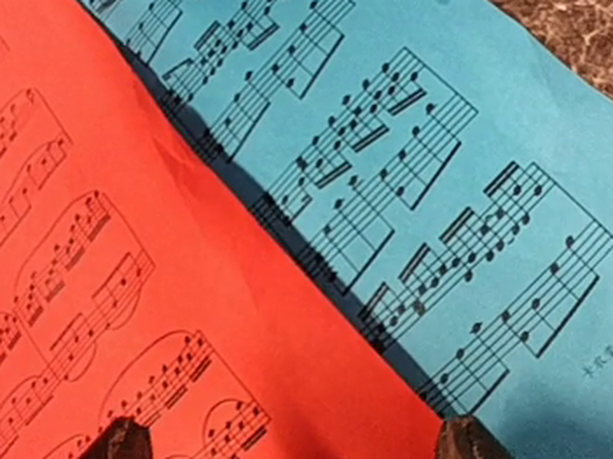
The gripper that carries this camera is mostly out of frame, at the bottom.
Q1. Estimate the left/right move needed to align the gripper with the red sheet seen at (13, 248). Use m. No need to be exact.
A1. Something like 0.08 metres left.

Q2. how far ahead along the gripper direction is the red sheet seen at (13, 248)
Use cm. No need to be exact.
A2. 7 centimetres.

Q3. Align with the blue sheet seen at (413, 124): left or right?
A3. Right.

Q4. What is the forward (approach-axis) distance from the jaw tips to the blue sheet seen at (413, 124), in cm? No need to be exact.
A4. 5 centimetres from the fingertips.

